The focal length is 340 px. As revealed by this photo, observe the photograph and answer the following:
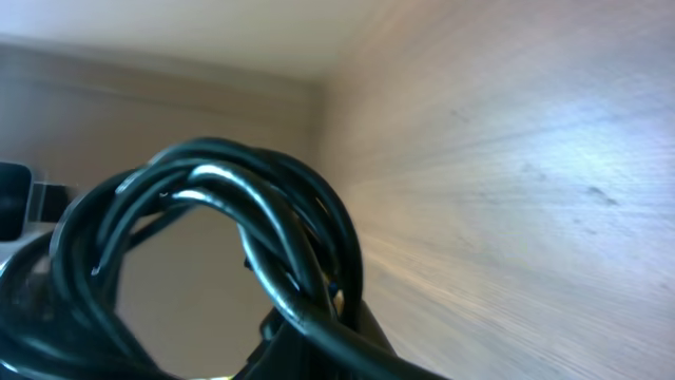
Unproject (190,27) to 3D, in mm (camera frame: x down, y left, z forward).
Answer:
(-316, 282, 666)

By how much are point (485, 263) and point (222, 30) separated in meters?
0.639

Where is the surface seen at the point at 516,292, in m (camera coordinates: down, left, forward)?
(0.074, -0.130, 0.241)

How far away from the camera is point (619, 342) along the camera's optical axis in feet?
0.590

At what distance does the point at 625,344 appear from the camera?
177mm

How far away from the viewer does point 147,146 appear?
0.797m

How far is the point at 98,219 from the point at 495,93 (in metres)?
0.275

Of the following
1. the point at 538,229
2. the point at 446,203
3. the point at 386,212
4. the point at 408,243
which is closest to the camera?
the point at 538,229

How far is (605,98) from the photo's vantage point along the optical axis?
19.3 centimetres

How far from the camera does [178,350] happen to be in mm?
787

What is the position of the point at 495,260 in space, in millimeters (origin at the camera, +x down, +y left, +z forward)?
(55, -124, 262)

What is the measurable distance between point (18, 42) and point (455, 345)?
0.988 meters

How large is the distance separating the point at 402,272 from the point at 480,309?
12.2cm

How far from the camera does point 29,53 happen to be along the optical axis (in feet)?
2.362

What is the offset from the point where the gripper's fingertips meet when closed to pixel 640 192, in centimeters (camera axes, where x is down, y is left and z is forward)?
(-3.3, -15.8, 8.0)

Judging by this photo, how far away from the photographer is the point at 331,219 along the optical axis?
108 mm

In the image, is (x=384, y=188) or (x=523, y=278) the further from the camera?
(x=384, y=188)

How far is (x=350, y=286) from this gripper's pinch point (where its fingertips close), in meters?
0.009

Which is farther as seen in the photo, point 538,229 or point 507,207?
point 507,207

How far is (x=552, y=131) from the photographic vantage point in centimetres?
22.3

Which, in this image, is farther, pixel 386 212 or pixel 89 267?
pixel 386 212

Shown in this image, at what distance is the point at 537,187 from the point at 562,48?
92 millimetres

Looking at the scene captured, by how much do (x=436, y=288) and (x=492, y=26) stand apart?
0.236 metres

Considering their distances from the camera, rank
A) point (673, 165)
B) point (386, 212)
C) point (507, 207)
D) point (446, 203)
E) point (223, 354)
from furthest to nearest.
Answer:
point (223, 354)
point (386, 212)
point (446, 203)
point (507, 207)
point (673, 165)

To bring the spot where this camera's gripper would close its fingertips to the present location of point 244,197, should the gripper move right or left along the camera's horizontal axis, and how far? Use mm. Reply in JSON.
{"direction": "left", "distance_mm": 27}

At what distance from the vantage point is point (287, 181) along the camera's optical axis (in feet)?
0.364

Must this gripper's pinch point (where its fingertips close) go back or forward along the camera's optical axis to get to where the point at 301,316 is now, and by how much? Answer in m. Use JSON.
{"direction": "back", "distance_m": 0.018}
